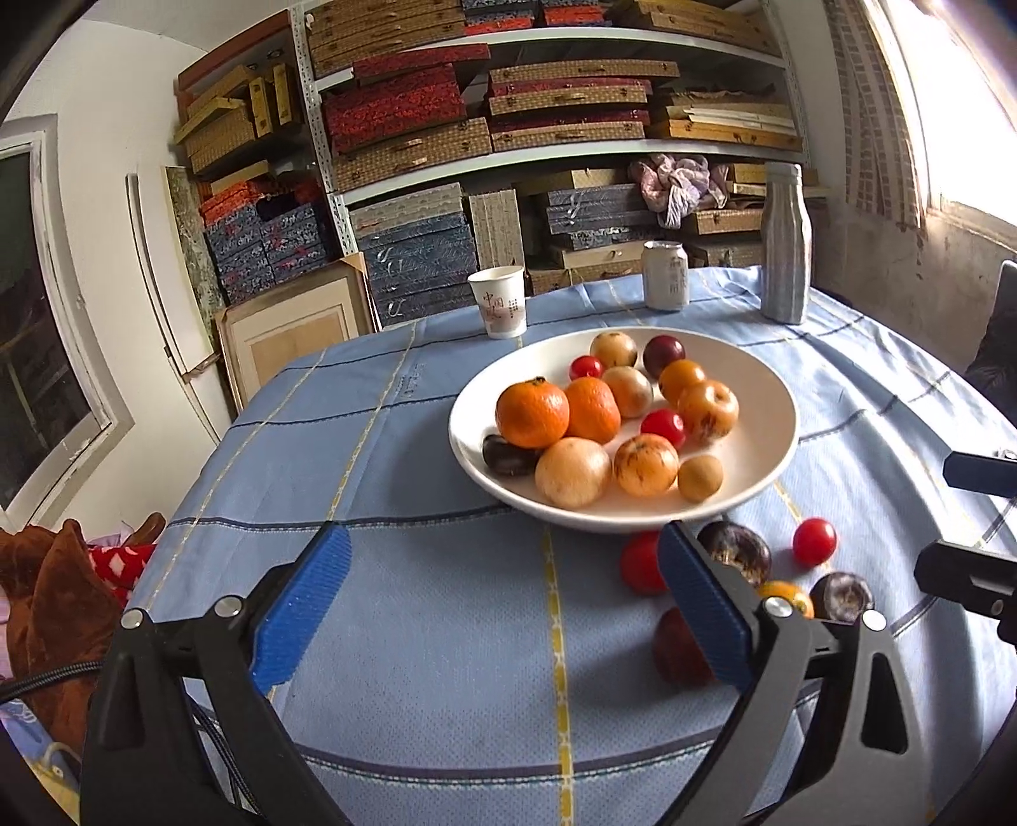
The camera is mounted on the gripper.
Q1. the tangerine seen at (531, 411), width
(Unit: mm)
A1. 43 mm

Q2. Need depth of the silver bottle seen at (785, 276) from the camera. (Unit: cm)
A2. 37.5 cm

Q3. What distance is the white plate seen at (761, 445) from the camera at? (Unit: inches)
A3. 8.7 in

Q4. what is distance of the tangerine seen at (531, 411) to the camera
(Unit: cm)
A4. 22.0 cm

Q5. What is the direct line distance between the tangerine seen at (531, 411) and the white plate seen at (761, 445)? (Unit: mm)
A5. 159 mm

